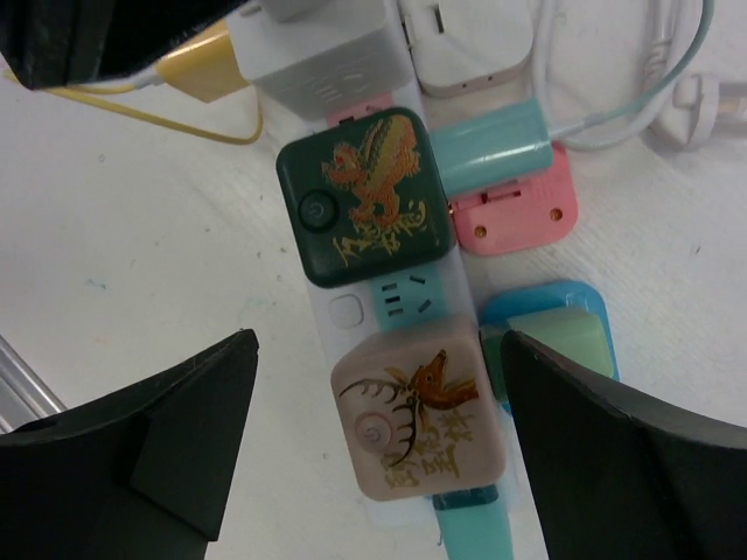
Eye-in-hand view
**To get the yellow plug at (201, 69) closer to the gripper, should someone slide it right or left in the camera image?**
right

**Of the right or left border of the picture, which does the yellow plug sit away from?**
right

